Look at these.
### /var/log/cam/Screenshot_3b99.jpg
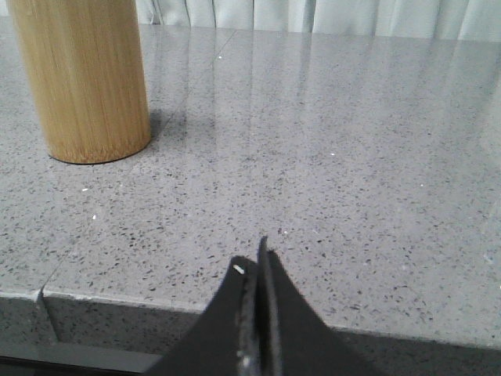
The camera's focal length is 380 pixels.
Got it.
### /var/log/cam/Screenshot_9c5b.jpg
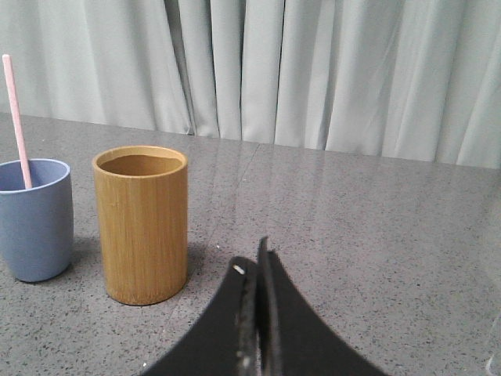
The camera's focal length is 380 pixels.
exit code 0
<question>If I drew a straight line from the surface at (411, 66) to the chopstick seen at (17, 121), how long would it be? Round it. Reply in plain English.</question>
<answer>approx 64cm</answer>
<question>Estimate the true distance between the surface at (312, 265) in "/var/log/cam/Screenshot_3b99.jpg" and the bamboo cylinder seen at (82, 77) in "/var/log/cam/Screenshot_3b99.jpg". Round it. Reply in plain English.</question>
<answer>That's roughly 19cm.</answer>
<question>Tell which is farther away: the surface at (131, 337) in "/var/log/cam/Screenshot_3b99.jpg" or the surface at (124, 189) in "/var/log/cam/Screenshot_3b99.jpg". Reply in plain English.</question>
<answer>My answer is the surface at (124, 189) in "/var/log/cam/Screenshot_3b99.jpg".</answer>
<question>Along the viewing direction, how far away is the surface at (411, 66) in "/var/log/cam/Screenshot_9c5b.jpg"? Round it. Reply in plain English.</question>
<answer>Roughly 72cm.</answer>
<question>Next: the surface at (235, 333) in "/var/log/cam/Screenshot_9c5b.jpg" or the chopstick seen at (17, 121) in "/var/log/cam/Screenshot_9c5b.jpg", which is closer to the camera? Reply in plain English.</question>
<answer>Going with the surface at (235, 333) in "/var/log/cam/Screenshot_9c5b.jpg".</answer>
